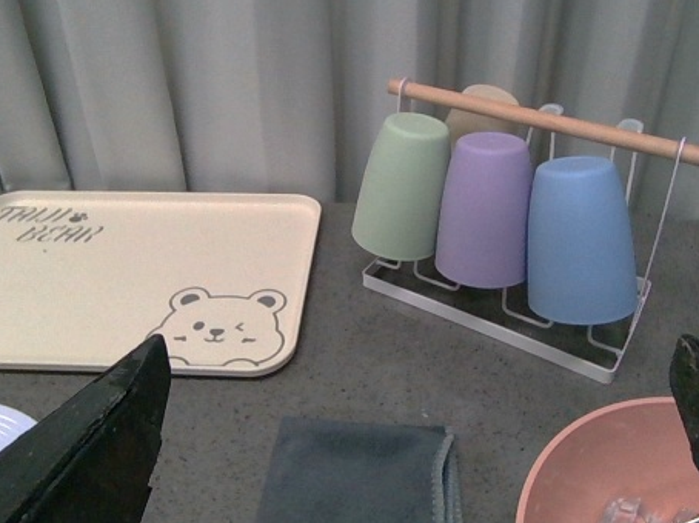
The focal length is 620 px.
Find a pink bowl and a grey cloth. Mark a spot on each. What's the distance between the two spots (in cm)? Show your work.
Pink bowl: at (618, 482), depth ~ 33.4 cm
Grey cloth: at (357, 497), depth ~ 37.7 cm
Gap in the image plane ~ 14.6 cm
Depth gap = 37.7 - 33.4 = 4.3 cm
Distance = sqrt(gap in the image plane**2 + depth gap**2) = sqrt(14.6**2 + 4.3**2) = 15.2 cm
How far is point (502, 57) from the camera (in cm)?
63.0
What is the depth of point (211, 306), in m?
0.547
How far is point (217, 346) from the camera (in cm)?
50.2
